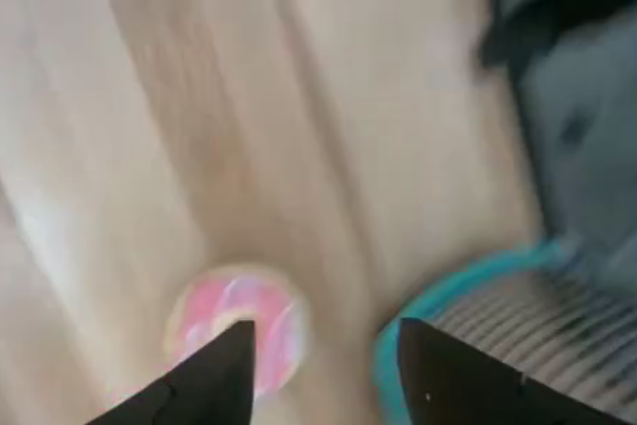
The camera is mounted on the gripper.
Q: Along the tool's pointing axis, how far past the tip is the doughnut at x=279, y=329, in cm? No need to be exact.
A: Around 14 centimetres to go.
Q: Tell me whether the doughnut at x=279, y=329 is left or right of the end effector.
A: Left, I think.
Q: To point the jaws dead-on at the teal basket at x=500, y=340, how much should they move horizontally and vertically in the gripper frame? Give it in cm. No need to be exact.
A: It's 12 centimetres right and 9 centimetres down in the gripper's frame.
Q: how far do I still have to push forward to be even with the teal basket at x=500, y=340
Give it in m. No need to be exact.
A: Around 0.15 metres to go.
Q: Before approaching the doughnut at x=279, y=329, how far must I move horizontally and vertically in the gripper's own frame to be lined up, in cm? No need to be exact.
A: To line the gripper up with the doughnut at x=279, y=329 in its own frame, it should move 2 centimetres left and 7 centimetres down.
